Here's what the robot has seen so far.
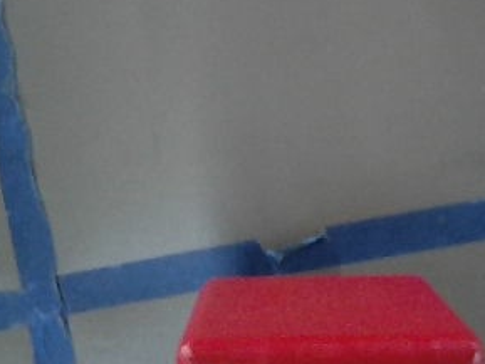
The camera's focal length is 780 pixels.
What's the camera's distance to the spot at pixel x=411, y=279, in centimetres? about 16.6 centimetres
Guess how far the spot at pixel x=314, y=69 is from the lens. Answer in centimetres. about 18.3 centimetres
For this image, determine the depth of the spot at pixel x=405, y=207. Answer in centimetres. about 18.3 centimetres
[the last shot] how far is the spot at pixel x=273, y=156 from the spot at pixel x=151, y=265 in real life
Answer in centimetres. about 3.9 centimetres
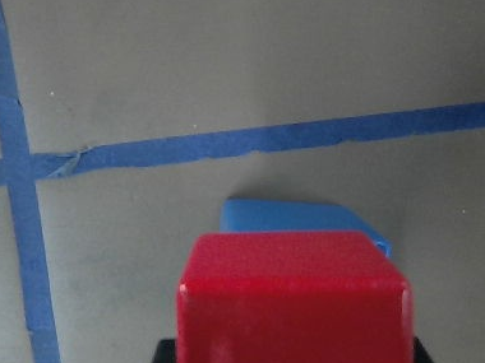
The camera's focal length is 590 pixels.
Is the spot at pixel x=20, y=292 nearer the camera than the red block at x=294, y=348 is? no
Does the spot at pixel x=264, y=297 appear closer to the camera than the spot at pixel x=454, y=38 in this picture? yes
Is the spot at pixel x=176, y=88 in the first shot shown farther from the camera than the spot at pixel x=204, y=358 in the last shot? yes
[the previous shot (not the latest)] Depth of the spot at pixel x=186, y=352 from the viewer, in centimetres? about 13.0 centimetres
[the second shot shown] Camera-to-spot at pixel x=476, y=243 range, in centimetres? about 23.4 centimetres
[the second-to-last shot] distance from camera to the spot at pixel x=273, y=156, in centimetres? about 18.5 centimetres
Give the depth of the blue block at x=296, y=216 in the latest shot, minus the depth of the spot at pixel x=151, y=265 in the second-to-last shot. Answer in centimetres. 2.9 centimetres
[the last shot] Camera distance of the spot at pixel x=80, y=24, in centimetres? about 20.7 centimetres
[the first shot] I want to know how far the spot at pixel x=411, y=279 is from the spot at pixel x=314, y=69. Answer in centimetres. about 5.4 centimetres
